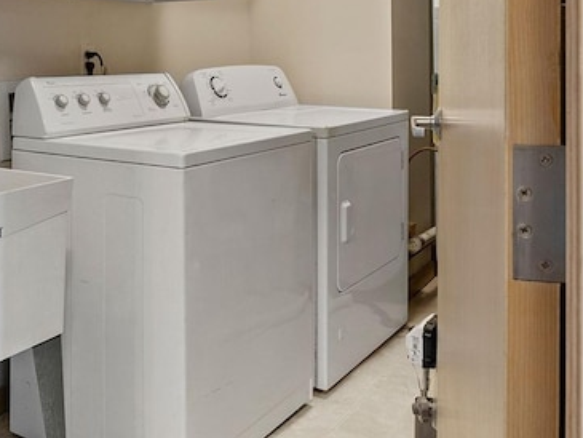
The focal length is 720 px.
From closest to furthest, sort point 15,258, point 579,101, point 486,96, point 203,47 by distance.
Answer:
point 579,101 → point 486,96 → point 15,258 → point 203,47

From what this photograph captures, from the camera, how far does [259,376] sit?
218 centimetres

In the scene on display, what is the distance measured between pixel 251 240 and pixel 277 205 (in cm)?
17

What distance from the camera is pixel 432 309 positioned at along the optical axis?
138 inches

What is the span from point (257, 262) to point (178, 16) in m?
1.39

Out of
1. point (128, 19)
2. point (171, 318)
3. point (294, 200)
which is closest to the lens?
point (171, 318)

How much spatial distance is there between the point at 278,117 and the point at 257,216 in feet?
2.71

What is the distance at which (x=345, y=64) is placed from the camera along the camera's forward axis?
343 cm

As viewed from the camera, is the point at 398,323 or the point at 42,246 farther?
the point at 398,323

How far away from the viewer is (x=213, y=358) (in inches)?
76.8

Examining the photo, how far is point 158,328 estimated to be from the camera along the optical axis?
73.7 inches

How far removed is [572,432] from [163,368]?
1510 mm

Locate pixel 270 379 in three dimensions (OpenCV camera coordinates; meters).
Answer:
(-0.07, 0.49, 2.25)

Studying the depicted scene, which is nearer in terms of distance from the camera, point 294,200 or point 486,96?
point 486,96

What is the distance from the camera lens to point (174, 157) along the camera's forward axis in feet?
5.86

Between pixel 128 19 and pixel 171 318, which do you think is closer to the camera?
pixel 171 318

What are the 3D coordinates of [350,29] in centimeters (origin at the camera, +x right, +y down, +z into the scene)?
(28, -89, 340)

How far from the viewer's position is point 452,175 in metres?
1.10

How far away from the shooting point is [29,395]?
7.06 feet

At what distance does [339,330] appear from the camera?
2.61 m

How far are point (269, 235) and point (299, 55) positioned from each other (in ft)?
5.29

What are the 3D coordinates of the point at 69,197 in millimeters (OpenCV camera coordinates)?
(-539, -52, 1703)

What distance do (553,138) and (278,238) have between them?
5.61ft
